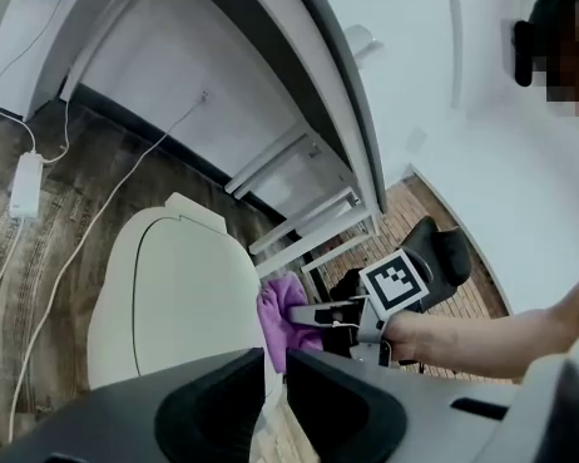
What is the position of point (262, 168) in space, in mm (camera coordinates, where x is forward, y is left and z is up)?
(1279, 179, 432)

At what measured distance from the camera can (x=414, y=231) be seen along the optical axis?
0.908 m

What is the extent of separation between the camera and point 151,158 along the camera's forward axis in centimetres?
81.0

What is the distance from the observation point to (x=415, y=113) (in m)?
1.315

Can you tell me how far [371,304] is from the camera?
8.22 inches

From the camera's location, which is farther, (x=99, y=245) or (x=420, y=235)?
(x=420, y=235)

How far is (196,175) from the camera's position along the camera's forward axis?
109.8cm

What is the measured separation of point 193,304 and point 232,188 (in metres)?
1.231

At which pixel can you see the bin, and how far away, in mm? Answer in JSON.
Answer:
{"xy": [167, 306], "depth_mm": 142}

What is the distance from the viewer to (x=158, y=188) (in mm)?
755

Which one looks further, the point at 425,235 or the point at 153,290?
the point at 425,235

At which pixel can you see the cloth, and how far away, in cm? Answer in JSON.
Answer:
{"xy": [278, 319], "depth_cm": 26.2}

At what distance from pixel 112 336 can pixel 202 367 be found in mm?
107

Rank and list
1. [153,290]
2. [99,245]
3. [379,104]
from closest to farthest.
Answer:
[153,290] < [99,245] < [379,104]

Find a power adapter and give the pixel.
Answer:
[25, 187]

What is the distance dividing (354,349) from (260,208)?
4.887 feet

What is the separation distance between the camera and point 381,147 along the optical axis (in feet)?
4.908

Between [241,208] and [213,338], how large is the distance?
1.263 m

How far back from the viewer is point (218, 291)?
0.684ft

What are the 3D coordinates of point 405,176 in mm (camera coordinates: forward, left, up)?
(1744, -1145, 565)
